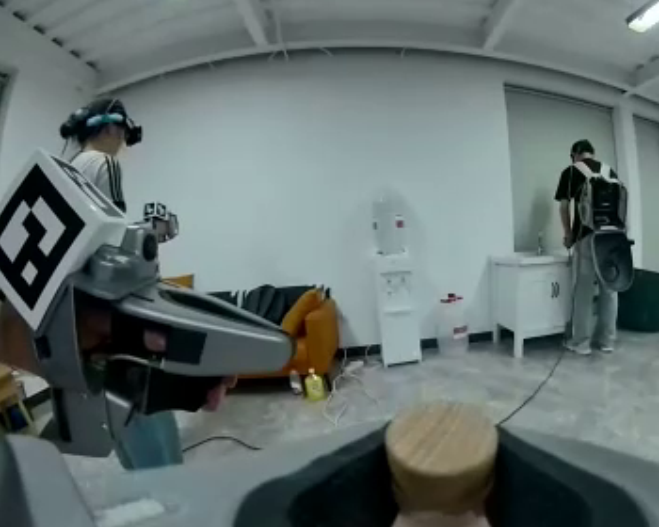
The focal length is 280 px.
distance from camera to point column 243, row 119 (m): 2.53
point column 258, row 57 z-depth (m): 2.50
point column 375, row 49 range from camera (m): 2.33
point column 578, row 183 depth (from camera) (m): 1.51
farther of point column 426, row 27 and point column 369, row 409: point column 426, row 27
